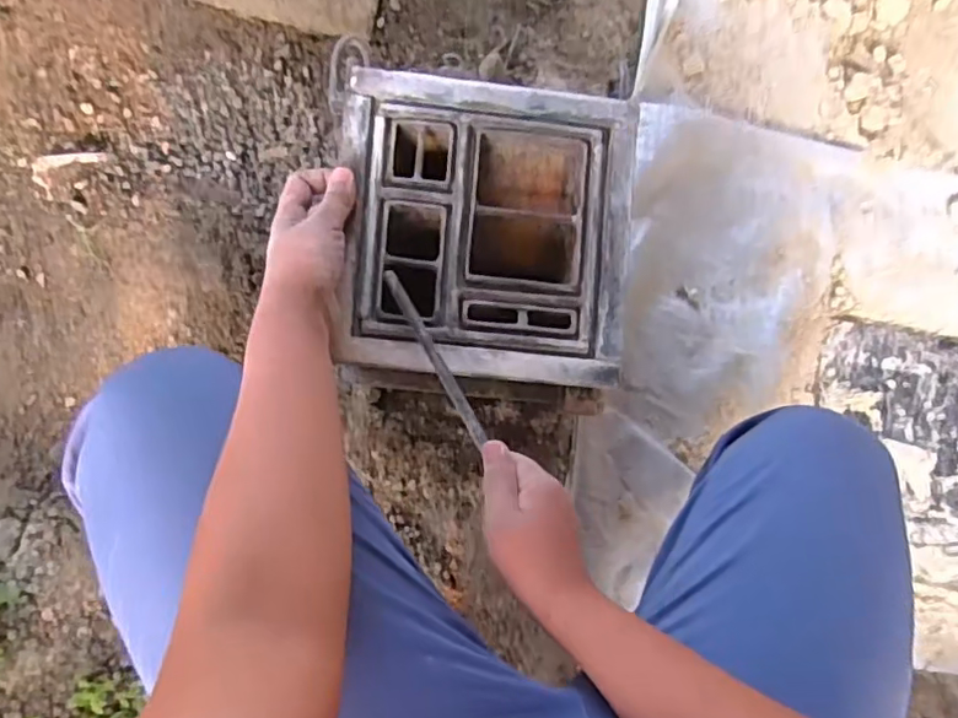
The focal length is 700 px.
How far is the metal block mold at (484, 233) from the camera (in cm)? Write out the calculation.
Edge pixels: (488, 81), (488, 398)
Actual size ≈ 28.0 cm
Size in pixels = 398 − 81 = 317 px
Distance = focal length × actual size / size in pixels = 700 × 28.0 / 317 = 61.8 cm
